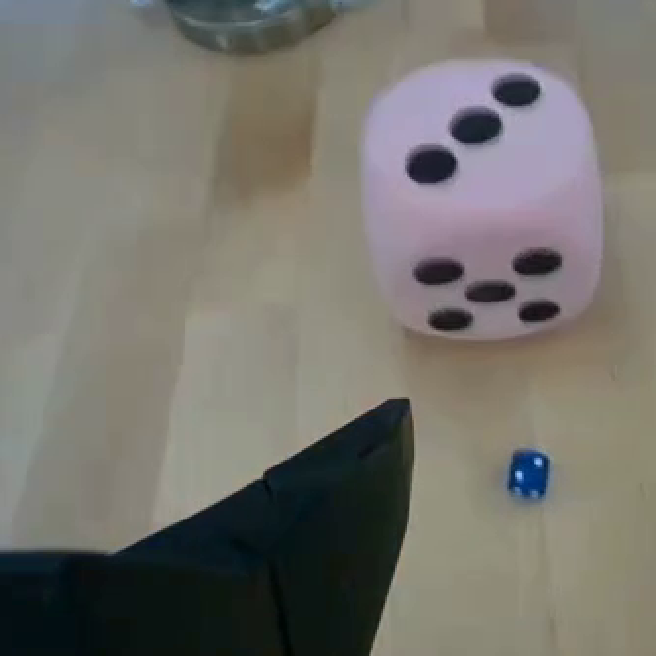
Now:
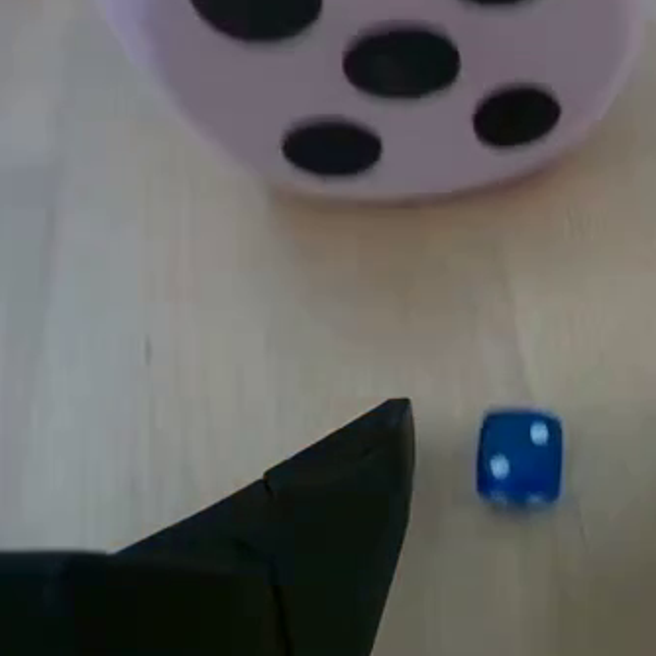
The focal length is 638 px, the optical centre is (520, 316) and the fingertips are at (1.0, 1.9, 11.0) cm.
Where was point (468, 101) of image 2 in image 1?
[515, 305]
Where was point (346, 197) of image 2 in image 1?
[454, 342]
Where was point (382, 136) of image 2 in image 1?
[474, 316]
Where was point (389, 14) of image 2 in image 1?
[487, 276]
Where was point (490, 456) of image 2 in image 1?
[515, 471]
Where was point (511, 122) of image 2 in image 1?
[535, 313]
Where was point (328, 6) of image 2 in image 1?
[464, 274]
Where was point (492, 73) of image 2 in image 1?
[528, 296]
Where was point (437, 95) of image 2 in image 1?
[502, 302]
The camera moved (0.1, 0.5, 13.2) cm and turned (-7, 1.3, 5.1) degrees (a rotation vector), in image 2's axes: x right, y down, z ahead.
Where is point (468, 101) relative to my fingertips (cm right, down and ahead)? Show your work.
Same point in image 1: (515, 305)
Lens distortion: small
With the camera's turn undone = (515, 305) rotated by (7, -1.3, -5.1) degrees = (496, 228)
Parallax in y = 228 - 101 = 127 px
Pixels from centre = 228 - 316 = -88 px
Depth = (focal length * move down - pixels from centre * move ahead) / parallax = (638 * 0.5 - (-88) * 13.2) / 127 = (319 - (-1161.6)) / 127 = 1480.6 / 127 = 11.7 cm
Right of the camera = (x - centre x) * depth / focal length = (468 - 520) * 11.7 / 638 = -1.0 cm
Down from the camera = (y - centre y) * depth / focal length = (101 - 316) * 11.7 / 638 = -3.9 cm
Offset = (right, down, depth) - fingertips = (-1.0, -3.9, 11.7) - (1.0, 1.9, 11.0) = (-2.0, -5.8, 0.7) cm
Is that point where the fingertips would close? no
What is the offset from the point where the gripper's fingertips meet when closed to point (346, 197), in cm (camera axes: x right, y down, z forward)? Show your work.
Same point in image 1: (454, 342)
Lens distortion: small
With the camera's turn undone = (454, 342) rotated by (7, -1.3, -5.1) degrees = (438, 270)
Parallax in x = 438 - 346 = 92 px
Pixels from centre = 438 - 520 = -82 px
Depth = (focal length * move right - pixels from centre * move ahead) / parallax = (638 * 0.1 - (-82) * 13.2) / 92 = (63.8 - (-1082.4)) / 92 = 1146.2 / 92 = 12.5 cm
Right of the camera = (x - centre x) * depth / focal length = (346 - 520) * 12.5 / 638 = -3.4 cm
Down from the camera = (y - centre y) * depth / focal length = (197 - 316) * 12.5 / 638 = -2.3 cm
Offset = (right, down, depth) - fingertips = (-3.4, -2.3, 12.5) - (1.0, 1.9, 11.0) = (-4.4, -4.2, 1.5) cm
Is that point where the fingertips would close? no
